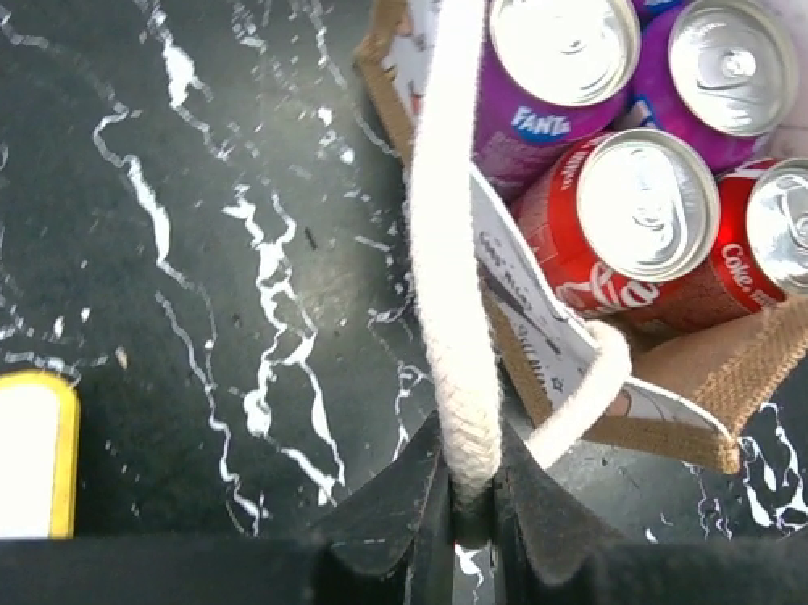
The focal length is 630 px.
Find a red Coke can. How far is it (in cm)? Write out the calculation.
Pixel: (618, 220)
Edge pixels: (566, 154), (673, 279)
Apparent size = √((673 - 566)² + (279 - 154)²) = 165 px
Actual size ≈ 5.7 cm
Depth = focal length · actual size / apparent size = 630 · 5.7 / 165 = 21.8 cm
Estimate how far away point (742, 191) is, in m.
0.233
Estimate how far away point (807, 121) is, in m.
0.249
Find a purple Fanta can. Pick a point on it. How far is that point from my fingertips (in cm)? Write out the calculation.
Where the fingertips would meet: pixel (472, 430), depth ≈ 14.9 cm
Purple Fanta can: pixel (715, 83), depth ≈ 22.6 cm
Ahead = object depth - fingertip depth = 22.6 - 14.9 = 7.7 cm
Right of the fingertips ≈ 8.6 cm
Down from the fingertips ≈ -11.5 cm
Straight-line distance = √(ahead² + right² + down²) = √(7.7² + 8.6² + (-11.5)²) = 16.3 cm
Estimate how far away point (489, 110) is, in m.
0.223
